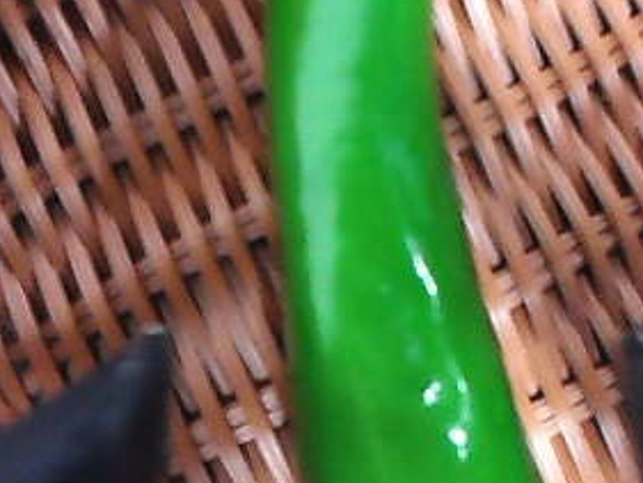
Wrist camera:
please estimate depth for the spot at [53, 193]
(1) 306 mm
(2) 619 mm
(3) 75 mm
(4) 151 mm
4
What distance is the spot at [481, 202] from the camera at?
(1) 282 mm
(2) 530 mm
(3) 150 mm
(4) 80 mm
3
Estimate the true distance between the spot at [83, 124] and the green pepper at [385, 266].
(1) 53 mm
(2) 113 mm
1
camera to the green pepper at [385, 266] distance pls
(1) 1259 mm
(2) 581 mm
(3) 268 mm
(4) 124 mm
4
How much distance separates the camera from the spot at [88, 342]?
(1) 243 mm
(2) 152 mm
2
